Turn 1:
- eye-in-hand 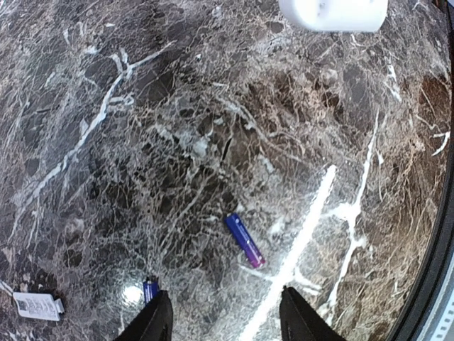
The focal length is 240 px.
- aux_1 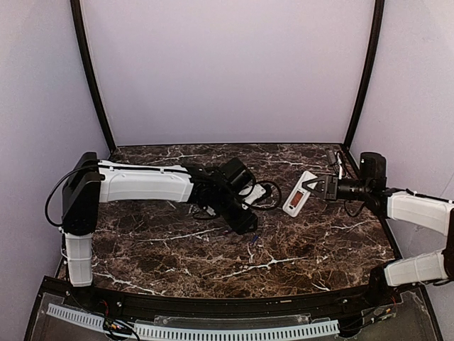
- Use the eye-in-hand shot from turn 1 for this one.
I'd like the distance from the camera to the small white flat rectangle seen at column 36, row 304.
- 0.143 m
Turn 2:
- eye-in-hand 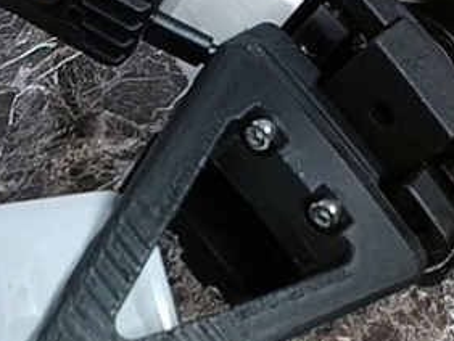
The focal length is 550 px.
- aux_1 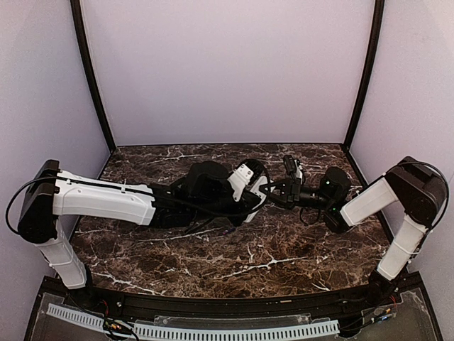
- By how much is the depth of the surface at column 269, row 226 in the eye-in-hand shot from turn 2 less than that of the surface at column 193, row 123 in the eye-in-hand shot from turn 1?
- 0.054 m
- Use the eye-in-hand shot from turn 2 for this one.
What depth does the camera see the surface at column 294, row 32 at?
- 0.135 m
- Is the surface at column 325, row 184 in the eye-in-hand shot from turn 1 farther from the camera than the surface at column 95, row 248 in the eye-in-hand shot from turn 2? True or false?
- True
